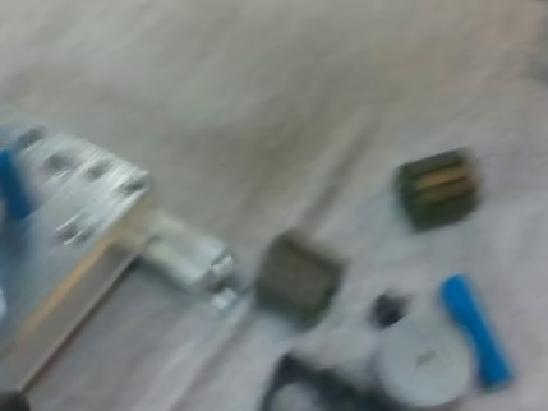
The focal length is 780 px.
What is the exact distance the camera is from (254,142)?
0.50 m

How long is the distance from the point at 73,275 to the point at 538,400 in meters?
0.24

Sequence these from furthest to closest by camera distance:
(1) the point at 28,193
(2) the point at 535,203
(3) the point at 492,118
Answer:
(3) the point at 492,118 → (2) the point at 535,203 → (1) the point at 28,193

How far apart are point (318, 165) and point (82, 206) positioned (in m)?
0.15

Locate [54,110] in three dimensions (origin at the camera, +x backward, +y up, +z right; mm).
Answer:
(-510, 61, -141)

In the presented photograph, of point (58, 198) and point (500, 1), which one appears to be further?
point (500, 1)

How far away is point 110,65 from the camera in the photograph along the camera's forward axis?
53.6cm

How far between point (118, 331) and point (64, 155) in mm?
98

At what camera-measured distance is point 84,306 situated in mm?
398

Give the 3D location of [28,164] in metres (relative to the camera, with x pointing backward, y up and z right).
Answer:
(-0.414, 0.022, -0.128)

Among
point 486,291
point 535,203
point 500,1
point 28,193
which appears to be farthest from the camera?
point 500,1

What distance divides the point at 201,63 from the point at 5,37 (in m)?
0.14

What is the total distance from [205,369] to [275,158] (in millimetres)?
146

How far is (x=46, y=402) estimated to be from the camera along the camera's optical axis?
396mm

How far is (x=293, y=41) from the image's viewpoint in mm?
553

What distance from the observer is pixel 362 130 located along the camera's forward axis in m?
0.50

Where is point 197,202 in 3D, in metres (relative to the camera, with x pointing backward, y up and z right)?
(-0.468, 0.002, -0.046)

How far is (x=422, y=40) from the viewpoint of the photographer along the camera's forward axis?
0.56 meters

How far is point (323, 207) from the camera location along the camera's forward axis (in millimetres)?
467

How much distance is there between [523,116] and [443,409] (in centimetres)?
22.8

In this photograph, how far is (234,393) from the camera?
1.305ft

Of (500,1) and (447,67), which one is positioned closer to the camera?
(447,67)

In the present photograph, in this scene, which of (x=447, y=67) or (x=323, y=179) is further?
(x=447, y=67)
